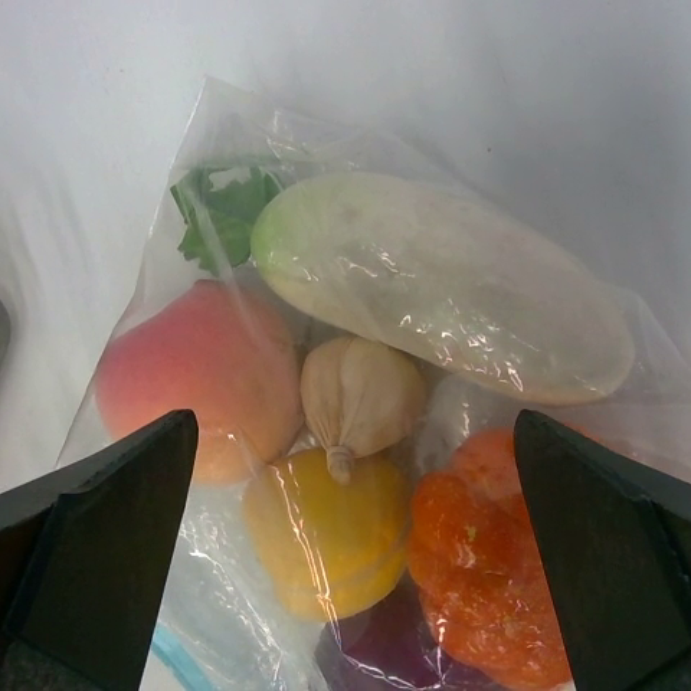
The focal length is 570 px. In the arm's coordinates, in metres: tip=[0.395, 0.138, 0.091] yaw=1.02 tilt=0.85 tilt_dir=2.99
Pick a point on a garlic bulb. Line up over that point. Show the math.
Garlic bulb: at (362, 392)
Going straight down, the gripper lands at: (412, 393)
Gap right in the picture ≈ -0.014 m
Gap up in the picture ≈ 0.001 m
Picture right, in the arm's axes = (cos(yaw), sin(yaw)) = (cos(1.02), sin(1.02)) = (0.523, 0.852)
Picture up, in the arm's axes = (-sin(yaw), cos(yaw)) = (-0.852, 0.523)
Move = gap right · picture right + gap up · picture up = -0.014 · (0.523, 0.852) + 0.001 · (-0.852, 0.523) = (-0.008, -0.011) m
New position = tip + move = (0.395, 0.138) + (-0.008, -0.011) = (0.387, 0.127) m
Distance to move = √((-0.008)² + (-0.011)²) = 0.014 m
Lined up before moving (within 0.02 m)? 0.014 < 0.02, so yes
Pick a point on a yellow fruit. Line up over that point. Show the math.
Yellow fruit: at (326, 533)
Going straight down, the gripper lands at: (412, 393)
Gap right in the picture ≈ -0.021 m
Gap up in the picture ≈ -0.044 m
Picture right, in the arm's axes = (cos(yaw), sin(yaw)) = (cos(1.02), sin(1.02)) = (0.523, 0.852)
Picture up, in the arm's axes = (-sin(yaw), cos(yaw)) = (-0.852, 0.523)
Move = gap right · picture right + gap up · picture up = -0.021 · (0.523, 0.852) + (-0.044) · (-0.852, 0.523) = (0.027, -0.041) m
New position = tip + move = (0.395, 0.138) + (0.027, -0.041) = (0.422, 0.097) m
Distance to move = √(0.027² + (-0.041)²) = 0.049 m
Lined up before moving (within 0.02 m)? 0.049 ≥ 0.02, so no
